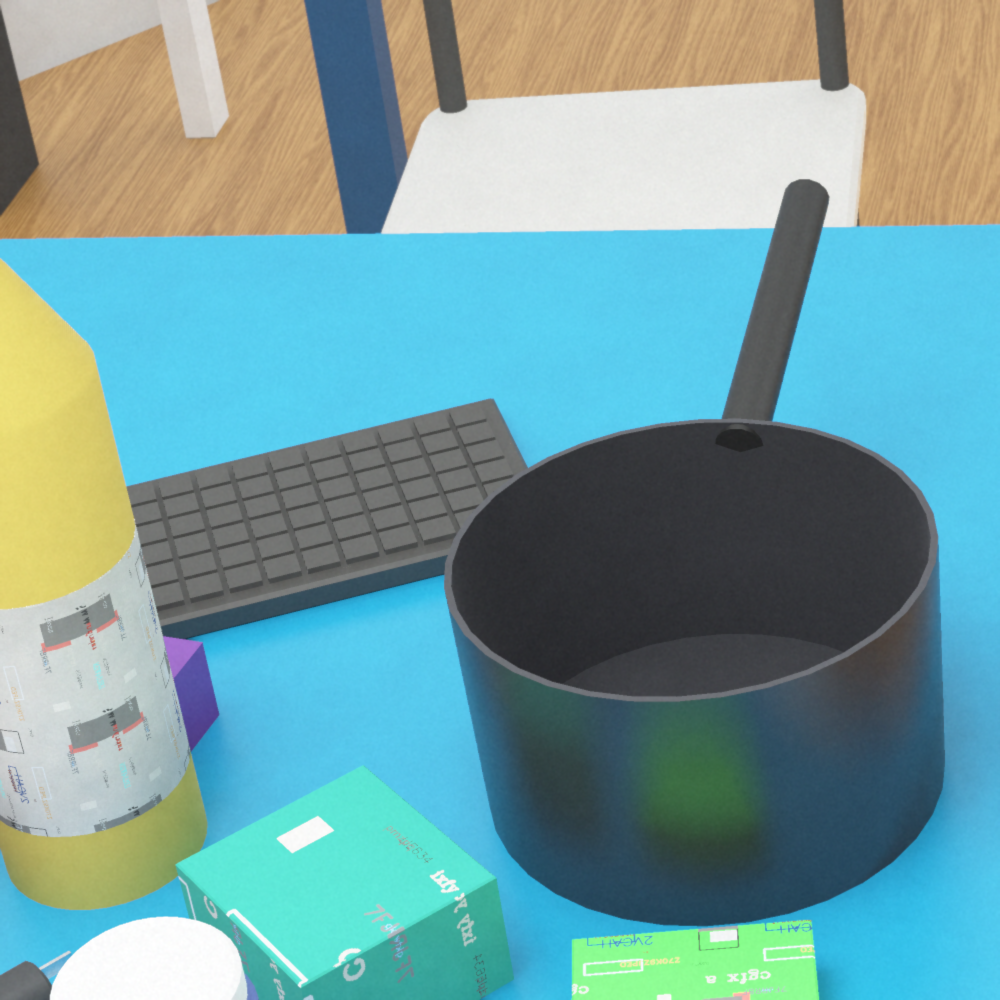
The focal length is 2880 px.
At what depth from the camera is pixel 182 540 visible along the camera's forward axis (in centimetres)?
140.3

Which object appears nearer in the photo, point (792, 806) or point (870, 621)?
point (792, 806)

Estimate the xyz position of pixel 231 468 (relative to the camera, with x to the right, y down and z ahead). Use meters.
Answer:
(-0.136, -0.016, 1.459)

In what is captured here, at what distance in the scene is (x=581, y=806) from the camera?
3.708ft

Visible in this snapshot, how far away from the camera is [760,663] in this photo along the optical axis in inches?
50.38

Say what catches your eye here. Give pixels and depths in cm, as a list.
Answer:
- box [352, 901]: 110.4 cm

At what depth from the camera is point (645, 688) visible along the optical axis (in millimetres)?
1276

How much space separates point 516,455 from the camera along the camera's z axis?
1434 mm

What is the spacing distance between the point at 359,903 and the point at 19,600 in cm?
17.7

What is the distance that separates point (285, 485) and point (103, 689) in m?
0.297

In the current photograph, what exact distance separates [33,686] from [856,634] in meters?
0.364

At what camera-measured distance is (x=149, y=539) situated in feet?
4.620

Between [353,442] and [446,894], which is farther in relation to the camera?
[353,442]

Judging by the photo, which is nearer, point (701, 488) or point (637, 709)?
point (637, 709)

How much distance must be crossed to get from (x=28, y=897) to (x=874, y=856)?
1.167 feet

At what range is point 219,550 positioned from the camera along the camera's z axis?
139.2 centimetres

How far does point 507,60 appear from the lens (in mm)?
4072

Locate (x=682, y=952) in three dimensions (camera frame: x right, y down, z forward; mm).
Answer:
(69, 172, 1096)
